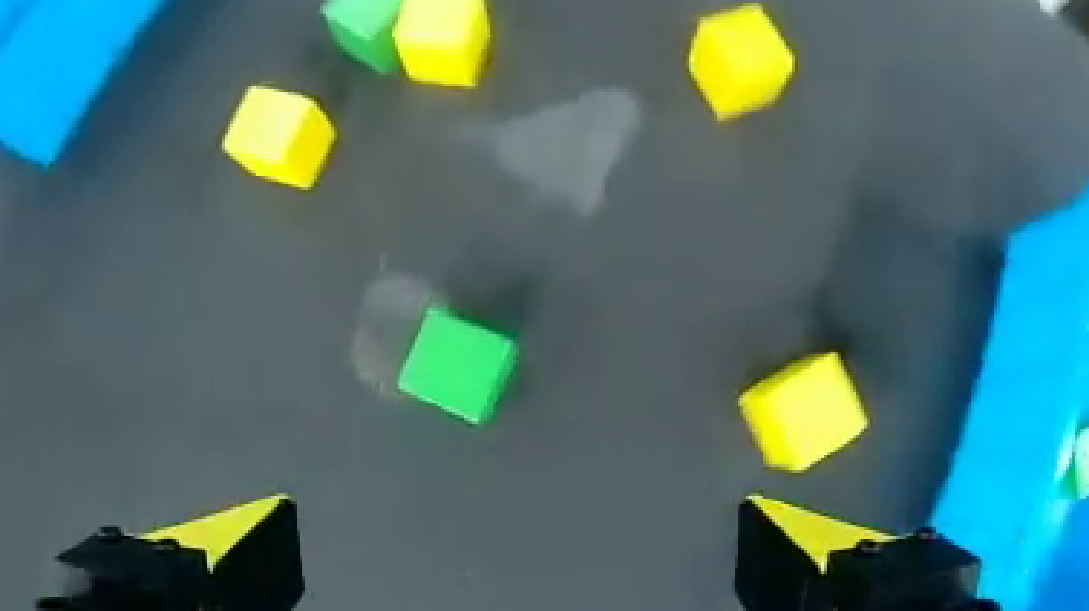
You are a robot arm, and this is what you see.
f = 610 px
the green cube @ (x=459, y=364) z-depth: 0.19 metres.
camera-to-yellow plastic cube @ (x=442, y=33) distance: 0.22 metres.
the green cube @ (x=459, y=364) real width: 0.03 metres.
